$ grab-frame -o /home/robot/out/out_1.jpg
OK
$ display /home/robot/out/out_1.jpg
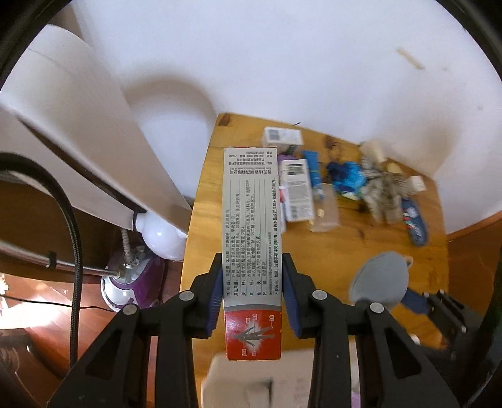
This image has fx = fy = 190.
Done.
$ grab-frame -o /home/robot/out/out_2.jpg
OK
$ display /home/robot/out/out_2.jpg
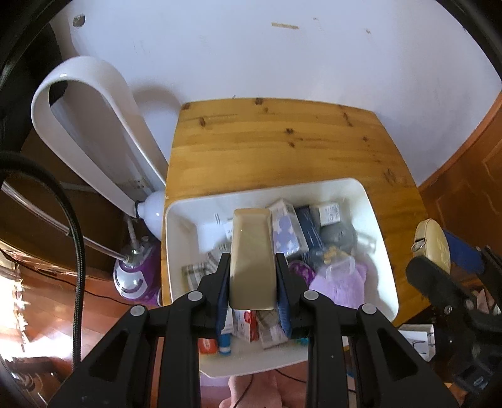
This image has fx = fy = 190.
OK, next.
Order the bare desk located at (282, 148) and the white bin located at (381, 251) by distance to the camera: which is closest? I'd say the white bin.
